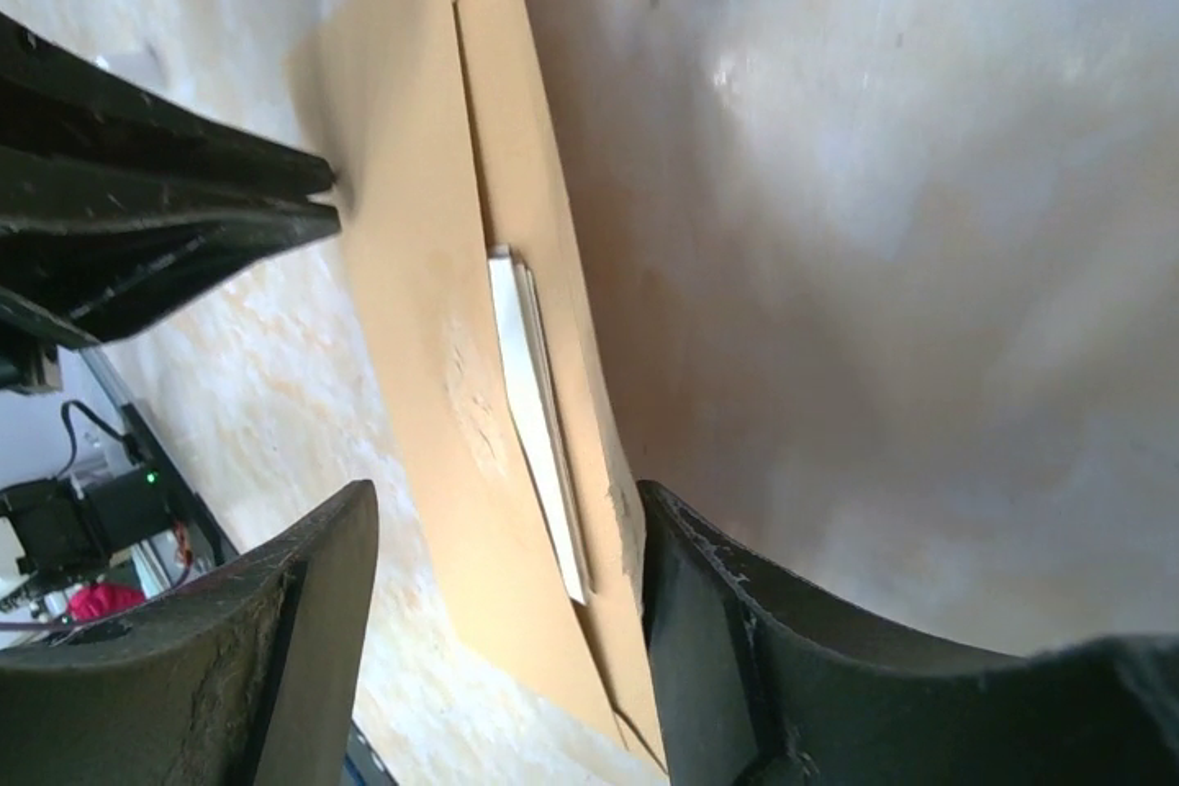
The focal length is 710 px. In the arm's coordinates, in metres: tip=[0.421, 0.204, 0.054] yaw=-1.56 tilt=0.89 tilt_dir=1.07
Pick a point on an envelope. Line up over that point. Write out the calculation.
Envelope: pixel (420, 99)
Where the gripper would land: (597, 447)
Gap right in the picture ~ -0.065 m
Gap up in the picture ~ 0.072 m
Picture right, in the arm's axes = (cos(yaw), sin(yaw)) = (cos(-1.56), sin(-1.56)) = (0.011, -1.000)
Picture up, in the arm's axes = (-sin(yaw), cos(yaw)) = (1.000, 0.011)
Move = gap right * picture right + gap up * picture up = -0.065 * (0.011, -1.000) + 0.072 * (1.000, 0.011) = (0.071, 0.066) m
Target = tip + move = (0.421, 0.204) + (0.071, 0.066) = (0.492, 0.270) m
Distance to move = sqrt(0.071**2 + 0.066**2) = 0.097 m
Lined up before moving (within 0.02 m)? 0.097 >= 0.02, so no
